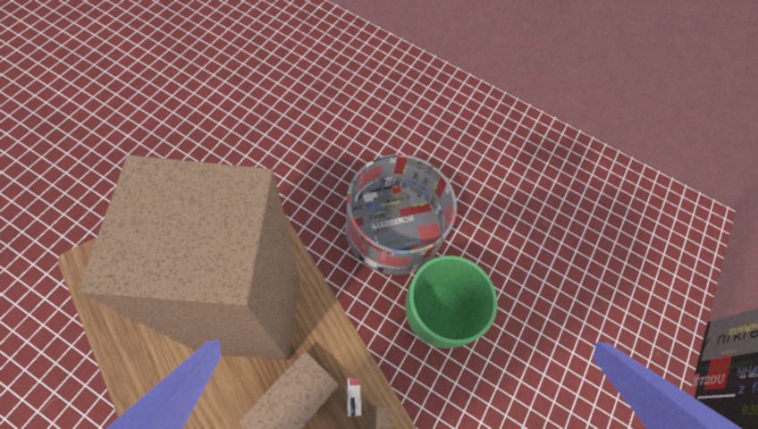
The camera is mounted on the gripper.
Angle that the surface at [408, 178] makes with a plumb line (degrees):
0 degrees
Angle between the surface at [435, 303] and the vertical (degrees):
90 degrees
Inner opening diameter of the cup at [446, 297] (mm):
80 mm
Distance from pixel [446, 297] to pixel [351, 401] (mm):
164 mm
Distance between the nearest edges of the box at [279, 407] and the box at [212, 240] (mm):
9 mm
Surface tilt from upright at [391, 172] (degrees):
0 degrees
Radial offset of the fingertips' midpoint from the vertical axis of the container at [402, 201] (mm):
205 mm
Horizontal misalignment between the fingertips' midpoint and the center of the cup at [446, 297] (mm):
132 mm
